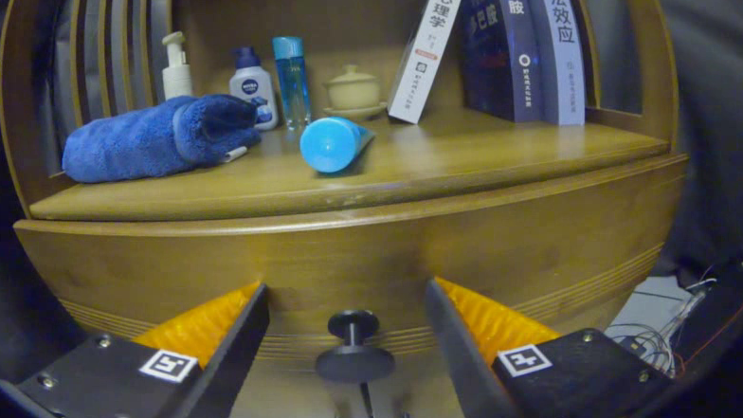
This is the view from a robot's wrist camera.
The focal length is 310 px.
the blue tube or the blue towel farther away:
blue towel
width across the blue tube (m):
0.036
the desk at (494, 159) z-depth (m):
0.170
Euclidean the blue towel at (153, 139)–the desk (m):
0.235
